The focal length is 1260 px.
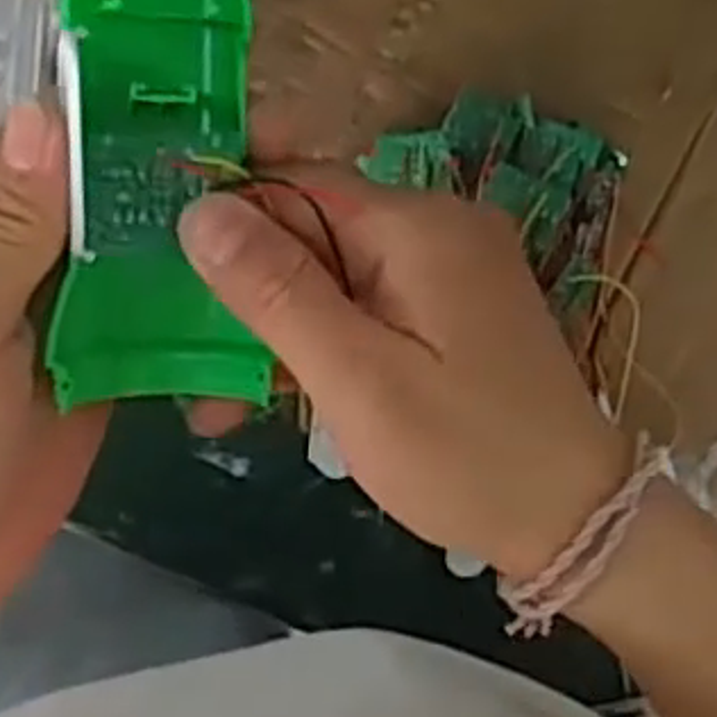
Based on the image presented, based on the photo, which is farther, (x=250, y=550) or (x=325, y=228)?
(x=250, y=550)

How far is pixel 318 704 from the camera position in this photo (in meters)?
0.36

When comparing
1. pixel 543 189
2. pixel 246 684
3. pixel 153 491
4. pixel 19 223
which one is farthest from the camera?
pixel 153 491

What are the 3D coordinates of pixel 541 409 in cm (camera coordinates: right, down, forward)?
(4.1, 1.1, 28.0)

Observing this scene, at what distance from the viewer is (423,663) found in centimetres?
37.7

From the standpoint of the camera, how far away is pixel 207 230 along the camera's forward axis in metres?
0.29

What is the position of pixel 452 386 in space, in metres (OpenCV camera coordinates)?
(0.021, 0.006, 0.274)

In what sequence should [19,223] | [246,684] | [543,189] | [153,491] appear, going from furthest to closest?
[153,491], [543,189], [246,684], [19,223]

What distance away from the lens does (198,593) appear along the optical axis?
1.988 ft

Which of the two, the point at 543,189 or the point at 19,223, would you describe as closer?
the point at 19,223

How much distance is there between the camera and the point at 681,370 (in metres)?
0.59

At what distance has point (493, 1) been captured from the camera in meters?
0.58

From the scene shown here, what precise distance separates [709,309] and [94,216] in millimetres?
379

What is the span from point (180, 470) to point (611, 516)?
0.35 meters

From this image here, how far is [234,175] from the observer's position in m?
0.29

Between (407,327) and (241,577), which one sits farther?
(241,577)

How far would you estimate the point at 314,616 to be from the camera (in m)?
0.60

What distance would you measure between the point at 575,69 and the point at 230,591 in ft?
0.96

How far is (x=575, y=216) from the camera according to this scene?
55.2cm

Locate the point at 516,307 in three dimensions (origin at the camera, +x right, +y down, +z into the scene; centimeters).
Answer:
(3.7, -1.2, 29.3)

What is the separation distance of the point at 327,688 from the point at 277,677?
19 millimetres

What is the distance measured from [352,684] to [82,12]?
20.1cm
